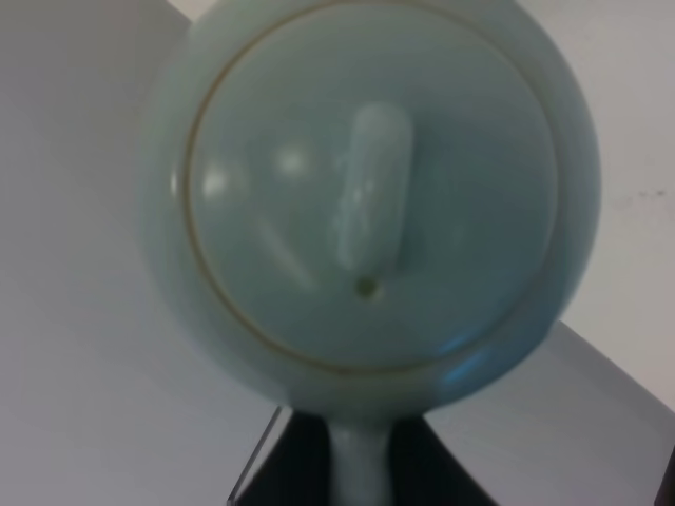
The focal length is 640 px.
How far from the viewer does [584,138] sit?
0.738 ft

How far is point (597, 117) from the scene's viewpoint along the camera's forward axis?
0.724 feet

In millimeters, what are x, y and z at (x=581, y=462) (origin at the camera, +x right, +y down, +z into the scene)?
(153, 131, 414)

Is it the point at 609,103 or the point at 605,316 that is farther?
the point at 605,316

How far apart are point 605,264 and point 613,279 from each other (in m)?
0.014

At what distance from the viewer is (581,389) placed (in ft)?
1.302

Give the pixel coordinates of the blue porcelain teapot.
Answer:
(369, 200)

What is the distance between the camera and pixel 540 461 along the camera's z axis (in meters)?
0.402

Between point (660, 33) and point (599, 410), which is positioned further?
point (599, 410)

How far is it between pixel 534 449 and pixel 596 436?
0.148ft

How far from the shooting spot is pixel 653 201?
9.80 inches

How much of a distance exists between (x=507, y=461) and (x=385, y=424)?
0.325 metres

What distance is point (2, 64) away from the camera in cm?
29.2

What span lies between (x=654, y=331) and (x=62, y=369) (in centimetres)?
30.8

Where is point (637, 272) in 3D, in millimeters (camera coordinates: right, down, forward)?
(135, 7, 296)

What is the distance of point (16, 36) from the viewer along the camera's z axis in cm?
29.1

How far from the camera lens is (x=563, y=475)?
41.1 cm

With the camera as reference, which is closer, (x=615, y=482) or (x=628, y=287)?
(x=628, y=287)
